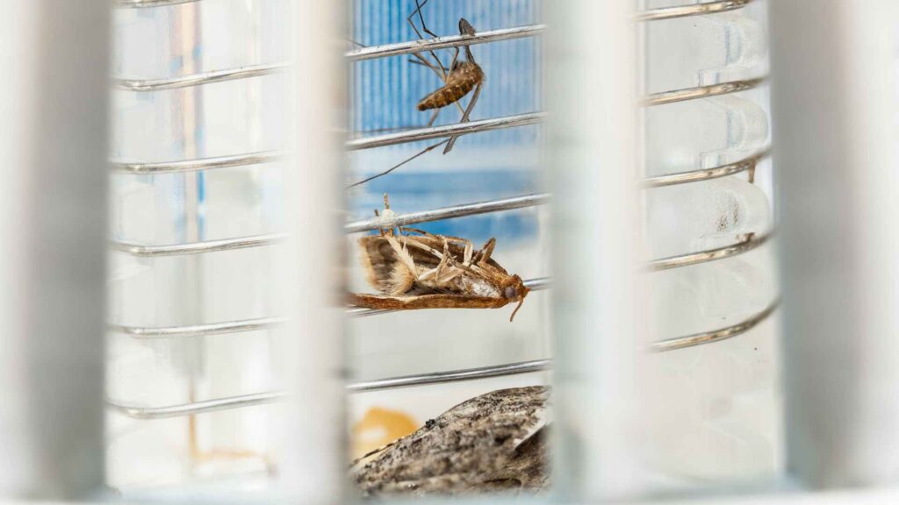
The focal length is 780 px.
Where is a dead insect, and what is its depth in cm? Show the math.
Location: (467, 449)
Edges: (356, 483), (547, 426)
Size in the image = √((547 - 356)² + (483 - 426)²) = 199 px
True size ≈ 1.3 cm
Depth = focal length × true size / size in the image = 780 × 1.3 / 199 = 5.1 cm
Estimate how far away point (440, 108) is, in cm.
6.9
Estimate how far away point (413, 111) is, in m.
0.07
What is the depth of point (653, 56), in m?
0.06
